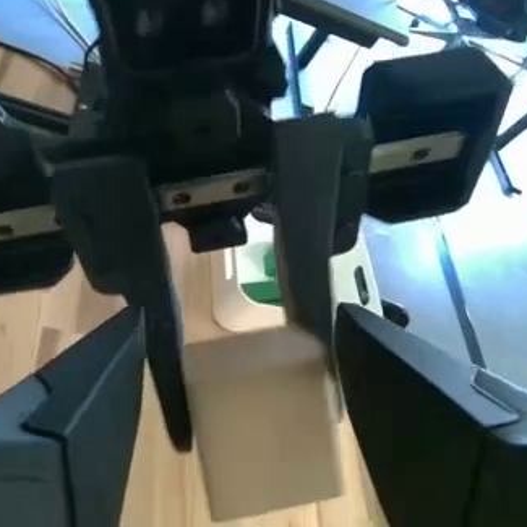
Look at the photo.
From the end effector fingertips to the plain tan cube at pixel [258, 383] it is 14 mm.
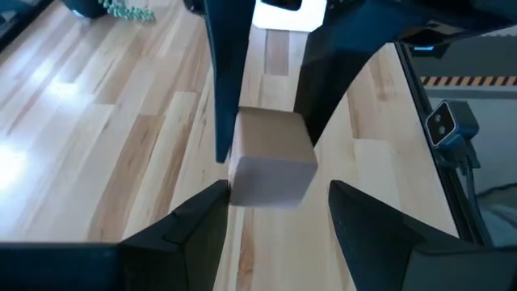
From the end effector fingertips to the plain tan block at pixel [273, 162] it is 23 mm.
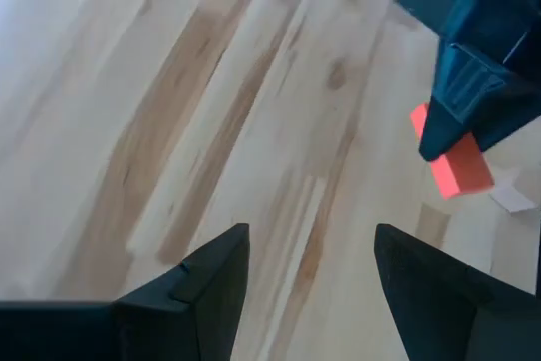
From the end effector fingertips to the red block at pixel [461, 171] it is 131 mm.
